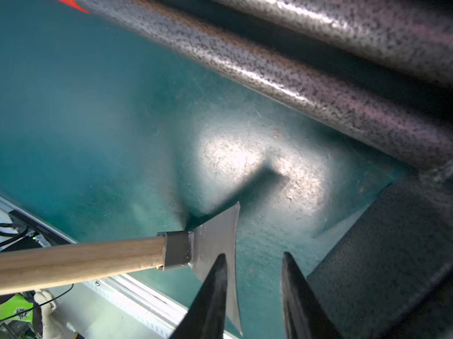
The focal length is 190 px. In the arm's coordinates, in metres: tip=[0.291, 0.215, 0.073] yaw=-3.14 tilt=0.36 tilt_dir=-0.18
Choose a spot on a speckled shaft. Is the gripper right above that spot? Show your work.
Speckled shaft: pixel (398, 131)
Spot straight below the gripper: (285, 199)
Error right in the image ≈ 0.050 m
Error up in the image ≈ 0.063 m
Image right, in the arm's axes = (cos(yaw), sin(yaw)) = (cos(-3.14), sin(-3.14)) = (-1.000, -0.002)
Image up, in the arm's axes = (-sin(yaw), cos(yaw)) = (0.002, -1.000)
Move = error right × image right + error up × image up = 0.050 × (-1.000, -0.002) + 0.063 × (0.002, -1.000) = (-0.050, -0.063) m
Target = tip + move = (0.291, 0.215) + (-0.050, -0.063) = (0.241, 0.152) m
Distance to move = √((-0.050)² + (-0.063)²) = 0.080 m
Lined up (within 0.02 m)? 0.080 ≥ 0.02, so no
